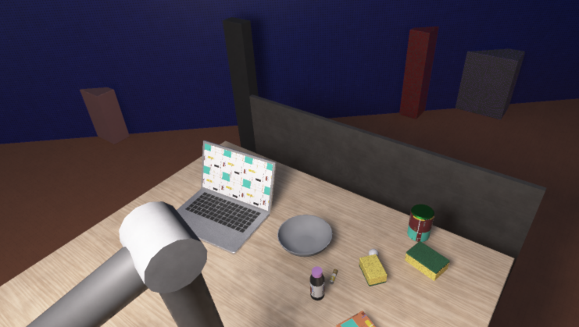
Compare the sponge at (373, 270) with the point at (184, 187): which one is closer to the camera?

The sponge at (373, 270).

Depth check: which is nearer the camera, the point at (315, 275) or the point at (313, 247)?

The point at (315, 275).

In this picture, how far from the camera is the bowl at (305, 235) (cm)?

139 cm.

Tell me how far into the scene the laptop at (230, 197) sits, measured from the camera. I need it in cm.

155 cm.

